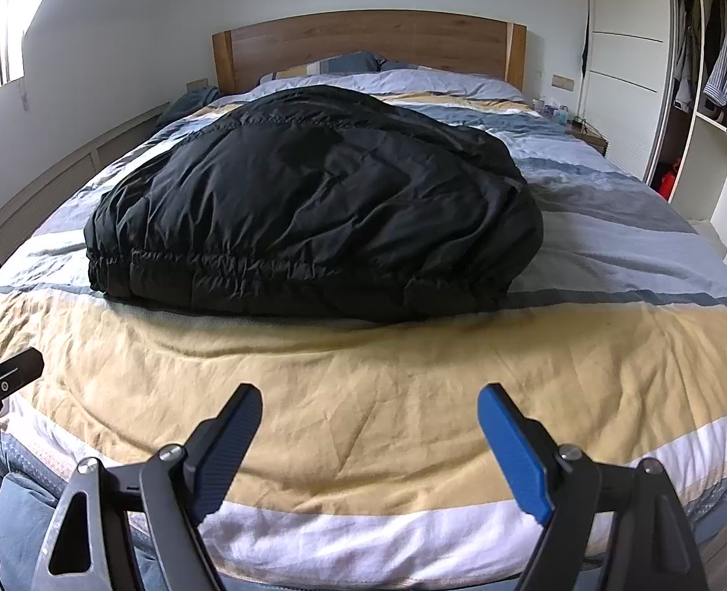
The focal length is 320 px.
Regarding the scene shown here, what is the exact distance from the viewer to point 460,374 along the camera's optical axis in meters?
0.24

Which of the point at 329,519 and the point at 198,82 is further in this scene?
the point at 198,82

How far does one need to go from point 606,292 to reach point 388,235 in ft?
0.91

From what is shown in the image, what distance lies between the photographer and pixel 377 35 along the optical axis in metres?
1.36

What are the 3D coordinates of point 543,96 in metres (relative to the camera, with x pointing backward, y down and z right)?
(-1.528, -1.276, 1.138)

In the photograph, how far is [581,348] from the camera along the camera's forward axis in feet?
0.81

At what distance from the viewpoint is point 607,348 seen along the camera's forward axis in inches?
9.61

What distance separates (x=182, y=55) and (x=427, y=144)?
218.2 cm

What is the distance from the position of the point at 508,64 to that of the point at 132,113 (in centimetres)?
223.5

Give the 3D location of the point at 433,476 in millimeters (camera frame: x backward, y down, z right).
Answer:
(-187, 121, 46)

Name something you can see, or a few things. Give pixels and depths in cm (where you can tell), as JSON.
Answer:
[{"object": "open wardrobe", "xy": [726, 77]}, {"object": "bed", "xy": [427, 381], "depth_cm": 24.2}, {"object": "wooden headboard", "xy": [370, 45], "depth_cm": 140.5}, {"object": "black puffy jacket", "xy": [312, 208], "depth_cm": 24.2}]

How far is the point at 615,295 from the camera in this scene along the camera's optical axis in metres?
0.29

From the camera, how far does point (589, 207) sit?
43.5cm

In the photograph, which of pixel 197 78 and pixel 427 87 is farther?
pixel 197 78

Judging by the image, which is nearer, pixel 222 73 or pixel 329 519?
pixel 329 519

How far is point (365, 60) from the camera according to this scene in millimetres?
1412

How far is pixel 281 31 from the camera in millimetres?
1344

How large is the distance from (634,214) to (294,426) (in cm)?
64.8
